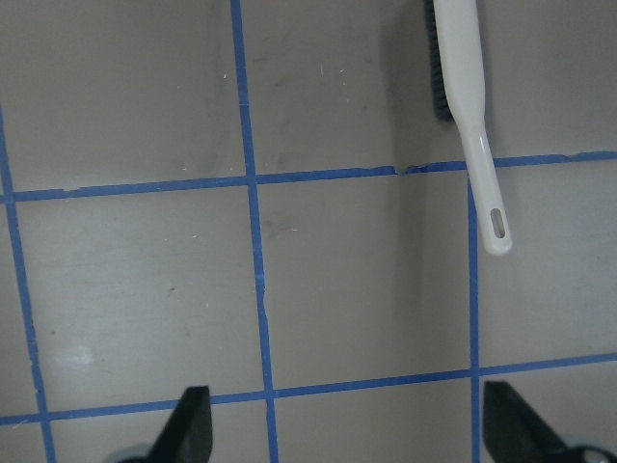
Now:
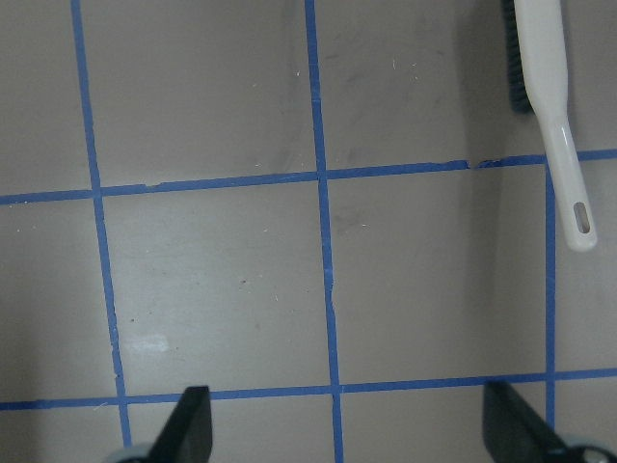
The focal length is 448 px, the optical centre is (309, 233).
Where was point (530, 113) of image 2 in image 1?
[452, 121]
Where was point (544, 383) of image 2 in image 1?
[469, 379]
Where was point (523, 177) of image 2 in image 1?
[447, 183]
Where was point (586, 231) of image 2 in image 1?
[502, 235]
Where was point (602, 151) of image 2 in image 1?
[518, 158]
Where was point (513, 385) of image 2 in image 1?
[440, 382]
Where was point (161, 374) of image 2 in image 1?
[86, 388]
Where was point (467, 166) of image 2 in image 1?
[394, 172]
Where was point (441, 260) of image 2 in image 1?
[370, 264]
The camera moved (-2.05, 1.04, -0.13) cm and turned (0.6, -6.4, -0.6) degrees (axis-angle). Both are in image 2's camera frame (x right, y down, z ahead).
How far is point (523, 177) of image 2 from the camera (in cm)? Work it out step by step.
Same point in image 1: (447, 183)
Lens distortion: small
Corrected for the turn = (447, 183) rotated by (-0.6, 6.4, 0.6) degrees = (504, 188)
Parallax in x = 504 - 523 = -19 px
Pixels from centre = 504 - 309 = 195 px
Depth = (focal length * move right - pixels from centre * move ahead) / parallax = (448 * (-2.05) - 195 * (-0.13)) / (-19) = (-918.4 - (-25.35)) / (-19) = -893.05 / (-19) = 47.0 cm
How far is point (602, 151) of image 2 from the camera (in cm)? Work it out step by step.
Same point in image 1: (518, 158)
Lens distortion: small
Corrected for the turn = (518, 158) rotated by (-0.6, 6.4, 0.6) degrees = (583, 161)
Parallax in x = 583 - 602 = -19 px
Pixels from centre = 583 - 309 = 274 px
Depth = (focal length * move right - pixels from centre * move ahead) / parallax = (448 * (-2.05) - 274 * (-0.13)) / (-19) = (-918.4 - (-35.62)) / (-19) = -882.78 / (-19) = 46.5 cm
